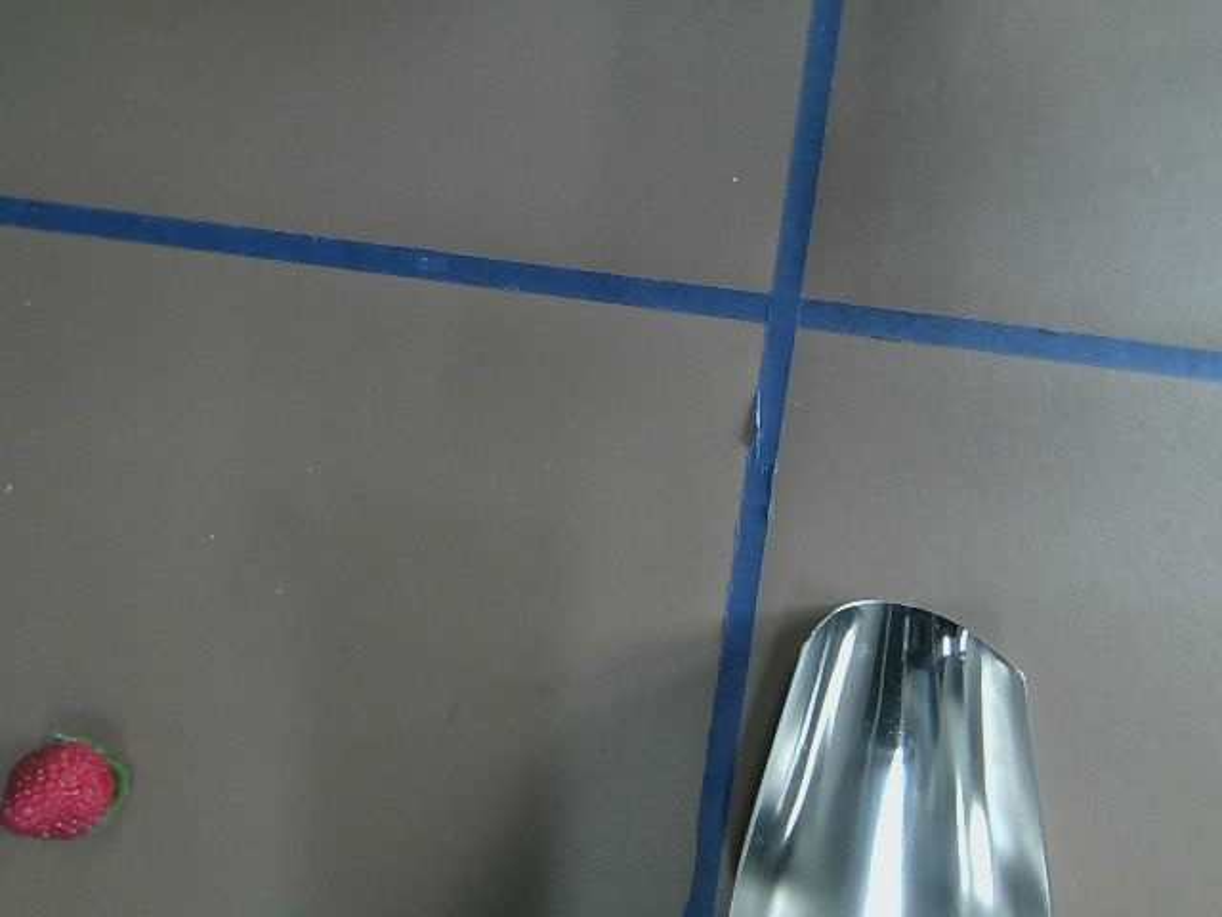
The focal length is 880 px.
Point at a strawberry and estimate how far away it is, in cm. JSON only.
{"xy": [62, 789], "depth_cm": 29.1}
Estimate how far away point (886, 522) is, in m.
0.298
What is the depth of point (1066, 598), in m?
0.297
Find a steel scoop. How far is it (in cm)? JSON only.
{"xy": [898, 767], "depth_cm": 28.5}
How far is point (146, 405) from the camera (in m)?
0.303
